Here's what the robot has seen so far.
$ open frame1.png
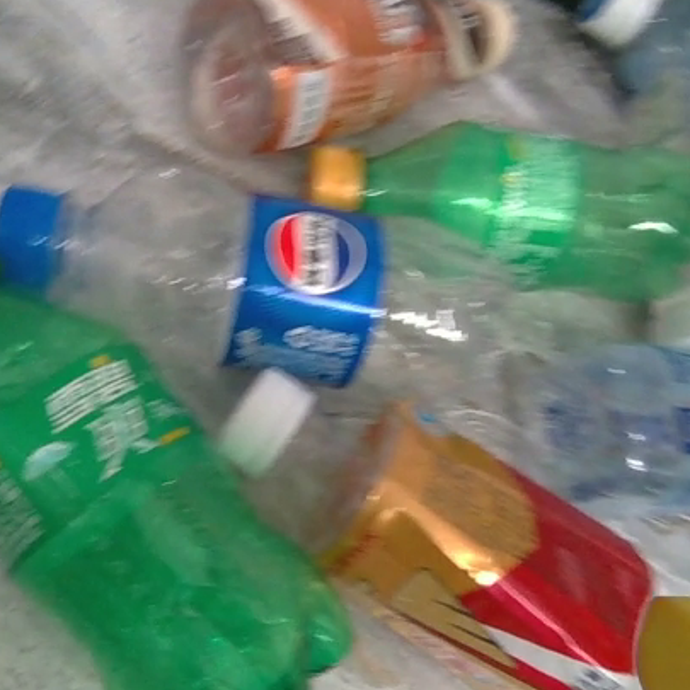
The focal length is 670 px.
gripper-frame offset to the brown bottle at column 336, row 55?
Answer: Seen from the gripper's frame, the fingertips reach the brown bottle at column 336, row 55 by moving 1.1 centimeters to the right, 7.6 centimeters up and 18.1 centimeters forward.
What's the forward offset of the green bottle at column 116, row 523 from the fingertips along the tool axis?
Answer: In the gripper's forward direction, the gap from the tips to the green bottle at column 116, row 523 measures 5.1 centimeters.
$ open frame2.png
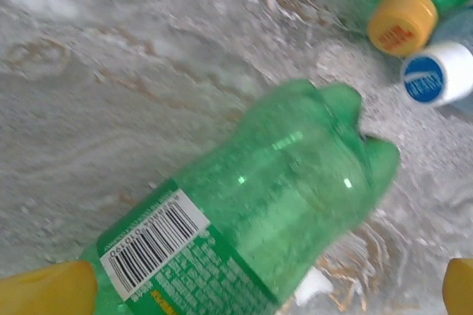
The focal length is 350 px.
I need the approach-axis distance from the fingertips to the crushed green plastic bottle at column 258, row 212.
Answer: Depth-wise, along the approach, the crushed green plastic bottle at column 258, row 212 lies in front of the fingers by 1.8 centimeters.
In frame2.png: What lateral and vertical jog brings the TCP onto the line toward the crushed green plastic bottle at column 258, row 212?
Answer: The horizontal and vertical correction to target the crushed green plastic bottle at column 258, row 212 is 0.3 centimeters to the left and 0.9 centimeters up.
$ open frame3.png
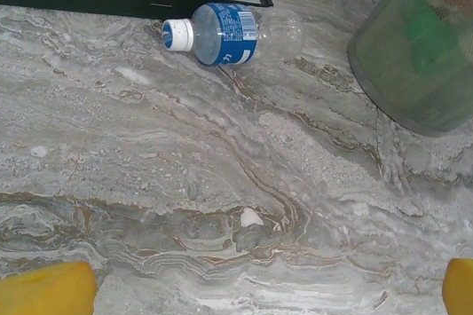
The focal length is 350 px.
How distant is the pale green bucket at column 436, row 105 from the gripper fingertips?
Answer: Distance from the fingertips to the pale green bucket at column 436, row 105: 43.2 centimeters.
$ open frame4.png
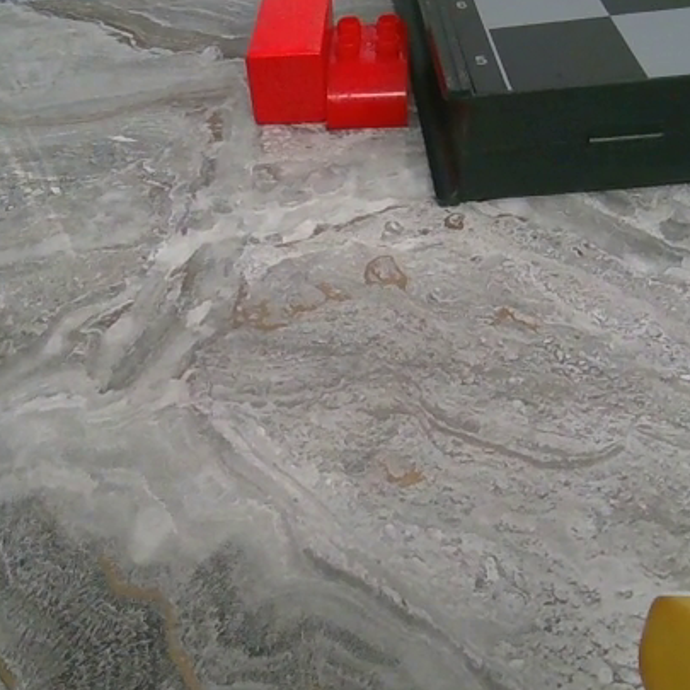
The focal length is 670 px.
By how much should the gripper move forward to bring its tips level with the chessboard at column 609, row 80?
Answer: The remaining forward travel before the fingers are even with the chessboard at column 609, row 80 is 14.8 centimeters.
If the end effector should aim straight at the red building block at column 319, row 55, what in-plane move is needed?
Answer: For the TCP to aim directly at the red building block at column 319, row 55, the required in-plane correction is 0.6 centimeters to the right and 7.7 centimeters up.
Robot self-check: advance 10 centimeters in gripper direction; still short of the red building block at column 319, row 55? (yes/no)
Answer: Yes
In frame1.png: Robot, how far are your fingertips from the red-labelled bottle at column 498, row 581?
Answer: From the fingertips, the distance to the red-labelled bottle at column 498, row 581 comes to 9.9 centimeters.
